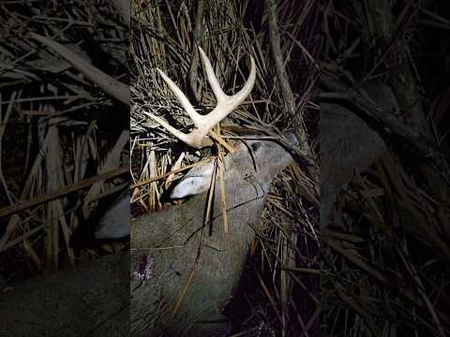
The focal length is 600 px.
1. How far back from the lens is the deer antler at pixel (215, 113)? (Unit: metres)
Around 1.72 m.
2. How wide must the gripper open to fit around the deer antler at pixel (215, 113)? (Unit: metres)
Looks like 0.23 m.
